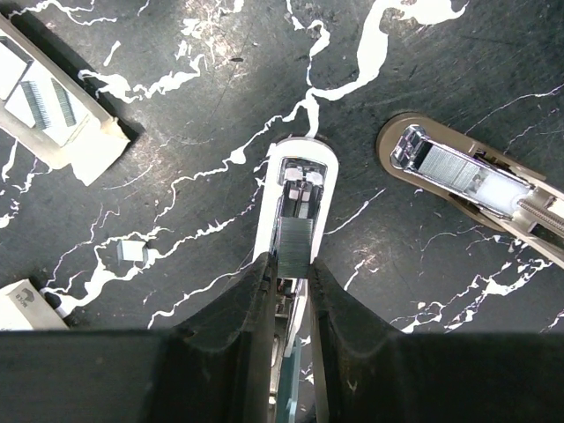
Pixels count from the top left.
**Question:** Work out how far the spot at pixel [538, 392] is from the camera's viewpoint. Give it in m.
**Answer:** Close to 0.03 meters.

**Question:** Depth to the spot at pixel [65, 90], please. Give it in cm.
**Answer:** The camera is 15 centimeters from the spot at pixel [65, 90].

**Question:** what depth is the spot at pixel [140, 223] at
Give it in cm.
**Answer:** I'd say 18 centimeters.

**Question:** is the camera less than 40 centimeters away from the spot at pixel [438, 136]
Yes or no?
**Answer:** yes

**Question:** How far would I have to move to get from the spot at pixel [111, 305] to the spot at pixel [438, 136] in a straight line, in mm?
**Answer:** It's about 183 millimeters.

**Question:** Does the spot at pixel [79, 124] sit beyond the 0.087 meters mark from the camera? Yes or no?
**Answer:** yes

